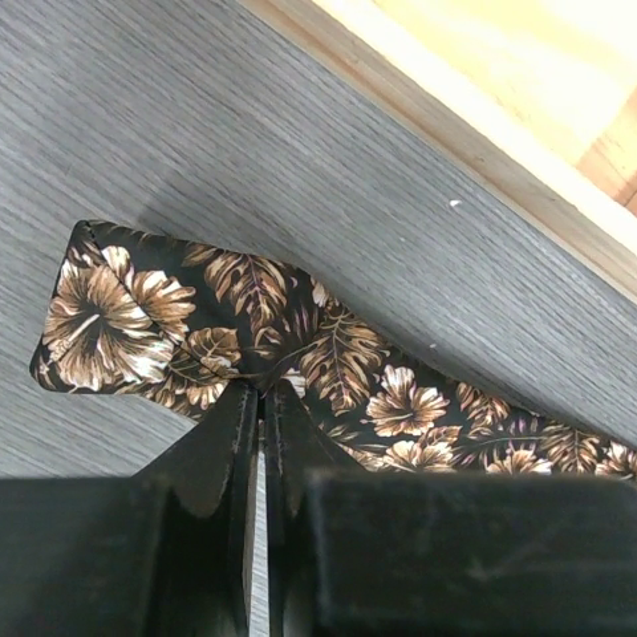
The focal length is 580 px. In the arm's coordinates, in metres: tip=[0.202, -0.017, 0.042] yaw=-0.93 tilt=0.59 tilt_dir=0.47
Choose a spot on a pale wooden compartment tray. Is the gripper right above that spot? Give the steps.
Pale wooden compartment tray: pixel (629, 112)
Going straight down, the gripper lands at: (247, 350)
Error right in the picture: about 0.108 m
Error up in the picture: about 0.071 m
Picture right, in the arm's axes = (cos(yaw), sin(yaw)) = (cos(-0.93), sin(-0.93)) = (0.598, -0.802)
Picture up, in the arm's axes = (-sin(yaw), cos(yaw)) = (0.802, 0.598)
Move = error right * picture right + error up * picture up = 0.108 * (0.598, -0.802) + 0.071 * (0.802, 0.598) = (0.122, -0.044) m
New position = tip + move = (0.202, -0.017) + (0.122, -0.044) = (0.324, -0.061) m
Length of the move = sqrt(0.122^2 + (-0.044)^2) = 0.130 m
Lined up (within 0.02 m)? 0.130 >= 0.02, so no
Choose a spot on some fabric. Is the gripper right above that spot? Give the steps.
Fabric: pixel (179, 315)
Going straight down, the gripper lands at: (247, 350)
Error right in the picture: about -0.019 m
Error up in the picture: about 0.021 m
Picture right, in the arm's axes = (cos(yaw), sin(yaw)) = (cos(-0.93), sin(-0.93)) = (0.598, -0.802)
Picture up, in the arm's axes = (-sin(yaw), cos(yaw)) = (0.802, 0.598)
Move = error right * picture right + error up * picture up = -0.019 * (0.598, -0.802) + 0.021 * (0.802, 0.598) = (0.005, 0.028) m
New position = tip + move = (0.202, -0.017) + (0.005, 0.028) = (0.207, 0.011) m
Length of the move = sqrt(0.005^2 + 0.028^2) = 0.028 m
Lined up (within 0.02 m)? 0.028 >= 0.02, so no
